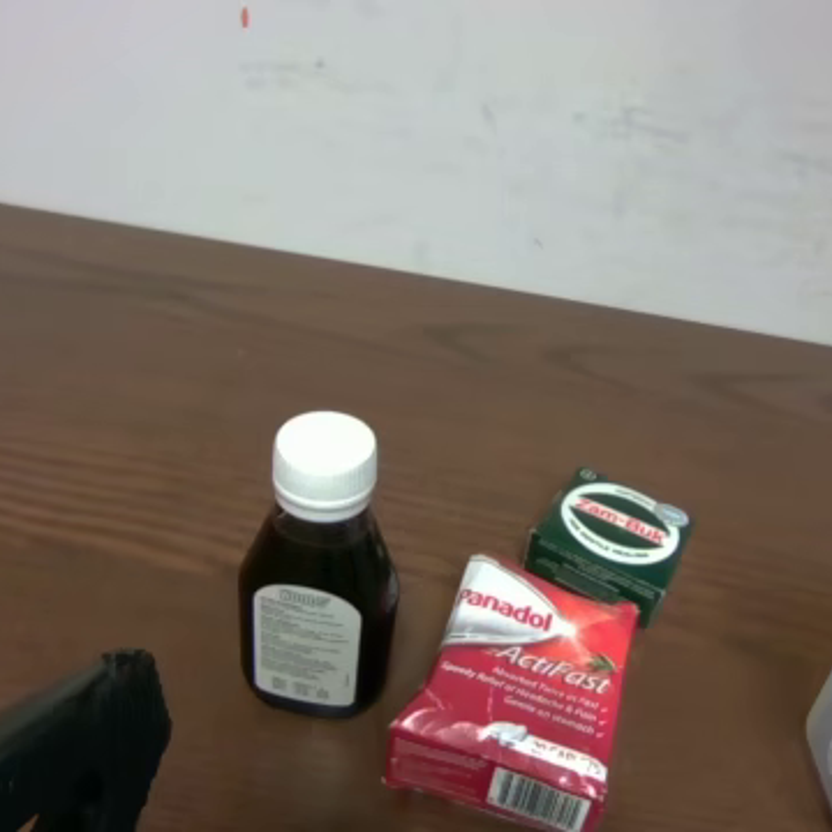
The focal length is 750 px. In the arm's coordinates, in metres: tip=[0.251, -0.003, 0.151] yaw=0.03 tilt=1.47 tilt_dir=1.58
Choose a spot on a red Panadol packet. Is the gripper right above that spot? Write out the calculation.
Red Panadol packet: at (504, 729)
Where the gripper would land: below the picture
Offset right in the picture: about 0.027 m
Offset up in the picture: about 0.085 m
Picture right, in the arm's axes = (cos(yaw), sin(yaw)) = (cos(0.03), sin(0.03)) = (1.000, 0.030)
Picture up, in the arm's axes = (-sin(yaw), cos(yaw)) = (-0.030, 1.000)
Move = offset right * picture right + offset up * picture up = 0.027 * (1.000, 0.030) + 0.085 * (-0.030, 1.000) = (0.024, 0.086) m
New position = tip + move = (0.251, -0.003) + (0.024, 0.086) = (0.275, 0.083) m
Distance to move = sqrt(0.024^2 + 0.086^2) = 0.089 m
Lined up (within 0.02 m)? 0.089 >= 0.02, so no
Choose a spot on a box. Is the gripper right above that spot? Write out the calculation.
Box: at (606, 541)
Where the gripper would land: below the picture
Offset right in the picture: about 0.074 m
Offset up in the picture: about 0.189 m
Picture right, in the arm's axes = (cos(yaw), sin(yaw)) = (cos(0.03), sin(0.03)) = (1.000, 0.030)
Picture up, in the arm's axes = (-sin(yaw), cos(yaw)) = (-0.030, 1.000)
Move = offset right * picture right + offset up * picture up = 0.074 * (1.000, 0.030) + 0.189 * (-0.030, 1.000) = (0.068, 0.191) m
New position = tip + move = (0.251, -0.003) + (0.068, 0.191) = (0.319, 0.188) m
Distance to move = sqrt(0.068^2 + 0.191^2) = 0.203 m
Lined up (within 0.02 m)? 0.203 >= 0.02, so no
